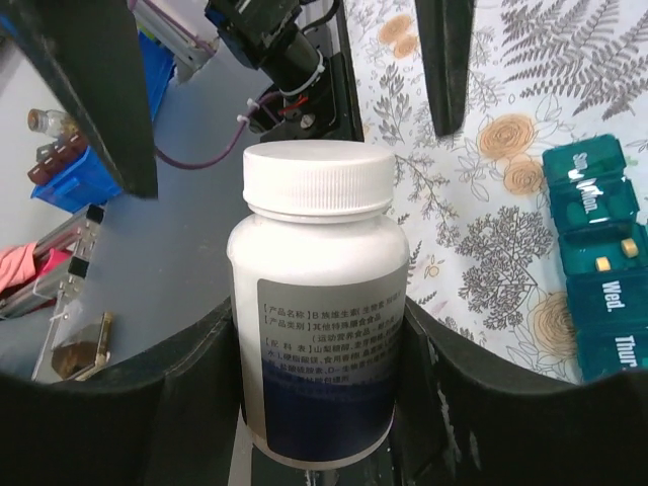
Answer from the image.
If I drew a straight line from the spot at pixel (148, 338) to the white-capped pill bottle at (319, 334), how long would it be?

Around 42.7 centimetres, point to point.

If I drew a straight line from the spot at pixel (135, 247) to the spot at pixel (277, 395), how long would it be?

Around 54.3 centimetres, point to point.

If I drew a straight line from the spot at pixel (142, 80) to the spot at pixel (404, 173), how long would it be?

Around 24.6 centimetres, point to point.

If I drew a straight line from the spot at pixel (353, 320) to the spot at pixel (365, 259), how long would it be?

Around 1.5 centimetres, point to point.

does the camera sit more than 5 centimetres from the white-capped pill bottle at (319, 334)

Yes

Let me know the depth of the spot at pixel (148, 338).

46.0 centimetres, roughly.

The spot at pixel (277, 395) — depth?

That's 10.4 centimetres.

Tell me which of the spot at pixel (135, 247) and the spot at pixel (404, 173) sits nearer to the lens.

The spot at pixel (404, 173), by the look of it.

